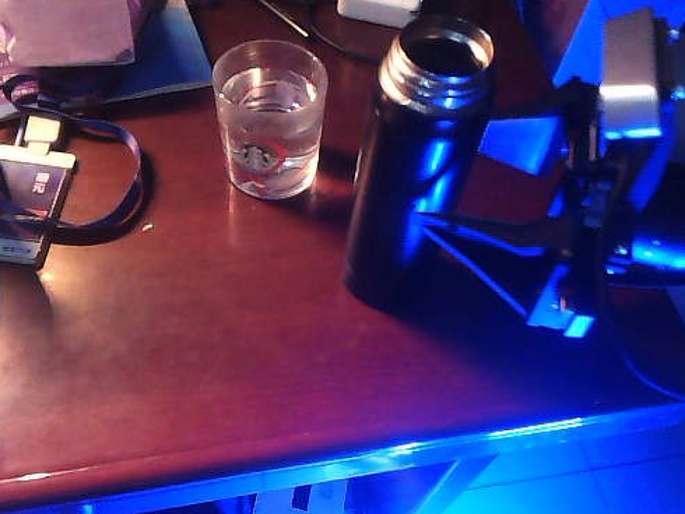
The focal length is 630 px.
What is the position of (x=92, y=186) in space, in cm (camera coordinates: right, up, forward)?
(-19.2, 5.4, 48.6)

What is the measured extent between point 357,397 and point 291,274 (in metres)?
0.10

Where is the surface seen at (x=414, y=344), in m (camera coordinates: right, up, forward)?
(0.049, -0.060, 0.435)

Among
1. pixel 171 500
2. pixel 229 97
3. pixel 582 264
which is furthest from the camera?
pixel 229 97

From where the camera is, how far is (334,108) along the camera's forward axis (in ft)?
1.83

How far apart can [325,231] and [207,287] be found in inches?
3.91

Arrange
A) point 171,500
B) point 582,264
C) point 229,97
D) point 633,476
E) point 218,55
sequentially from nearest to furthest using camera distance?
point 582,264 → point 171,500 → point 229,97 → point 218,55 → point 633,476

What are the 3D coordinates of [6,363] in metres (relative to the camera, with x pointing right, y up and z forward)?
(-0.214, -0.068, 0.398)

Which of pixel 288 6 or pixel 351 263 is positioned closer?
pixel 351 263

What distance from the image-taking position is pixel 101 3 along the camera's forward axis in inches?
19.22

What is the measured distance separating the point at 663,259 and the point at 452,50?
15.6 centimetres

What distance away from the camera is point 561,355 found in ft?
1.45

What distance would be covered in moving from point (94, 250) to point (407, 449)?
25.9 cm

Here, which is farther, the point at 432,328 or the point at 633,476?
the point at 633,476

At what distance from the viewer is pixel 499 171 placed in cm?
53.6

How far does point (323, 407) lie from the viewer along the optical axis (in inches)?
15.84

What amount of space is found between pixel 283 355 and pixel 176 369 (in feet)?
0.23

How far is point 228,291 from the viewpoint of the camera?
0.44 metres

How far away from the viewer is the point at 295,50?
0.46 m

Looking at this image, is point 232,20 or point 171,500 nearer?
point 171,500

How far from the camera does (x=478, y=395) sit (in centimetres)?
41.8

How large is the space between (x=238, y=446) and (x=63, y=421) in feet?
0.35

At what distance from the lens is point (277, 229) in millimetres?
479
